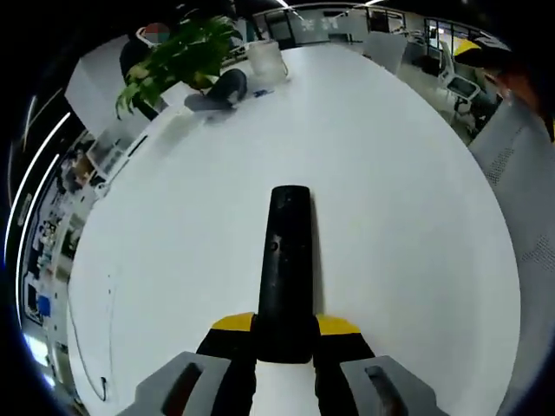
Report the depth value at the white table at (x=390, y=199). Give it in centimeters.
15.7 centimeters
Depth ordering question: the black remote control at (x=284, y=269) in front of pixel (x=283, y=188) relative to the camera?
Yes
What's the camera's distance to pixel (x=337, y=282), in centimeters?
13.5 centimeters
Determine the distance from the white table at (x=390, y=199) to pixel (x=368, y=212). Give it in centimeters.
2.9 centimeters
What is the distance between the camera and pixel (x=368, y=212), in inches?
6.2 inches
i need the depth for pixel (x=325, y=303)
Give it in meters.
0.129 meters
